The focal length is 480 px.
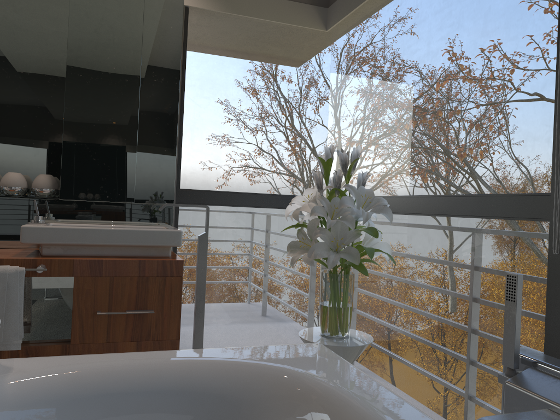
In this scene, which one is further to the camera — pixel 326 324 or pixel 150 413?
pixel 326 324

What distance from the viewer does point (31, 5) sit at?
282cm

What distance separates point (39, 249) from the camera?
8.24ft

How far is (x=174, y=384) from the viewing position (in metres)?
1.44

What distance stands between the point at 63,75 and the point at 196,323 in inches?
65.2

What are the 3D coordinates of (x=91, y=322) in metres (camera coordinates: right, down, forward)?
(-0.90, 0.56, 2.30)

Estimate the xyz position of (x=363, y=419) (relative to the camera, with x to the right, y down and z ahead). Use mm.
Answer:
(203, 516, 1170)

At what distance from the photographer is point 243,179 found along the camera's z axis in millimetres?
5597

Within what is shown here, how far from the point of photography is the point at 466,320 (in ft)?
161

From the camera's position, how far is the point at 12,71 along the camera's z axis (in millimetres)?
2789

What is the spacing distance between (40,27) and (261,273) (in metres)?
6.30

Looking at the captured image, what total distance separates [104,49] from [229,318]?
20.4 ft

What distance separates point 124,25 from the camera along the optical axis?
277cm

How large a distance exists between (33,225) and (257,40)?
7.25m

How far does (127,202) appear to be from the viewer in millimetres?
2779

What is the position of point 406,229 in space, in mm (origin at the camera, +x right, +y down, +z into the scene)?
(1118, 220, 4301)

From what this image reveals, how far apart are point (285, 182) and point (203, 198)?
2914 mm

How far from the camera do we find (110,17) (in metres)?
2.74

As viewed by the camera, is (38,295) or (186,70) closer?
(38,295)

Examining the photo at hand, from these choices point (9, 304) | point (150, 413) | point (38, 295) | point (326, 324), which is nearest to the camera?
point (150, 413)

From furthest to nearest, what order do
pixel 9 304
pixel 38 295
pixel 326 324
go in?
pixel 38 295 → pixel 9 304 → pixel 326 324

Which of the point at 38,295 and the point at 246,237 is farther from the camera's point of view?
the point at 246,237

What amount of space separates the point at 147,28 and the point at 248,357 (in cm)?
209
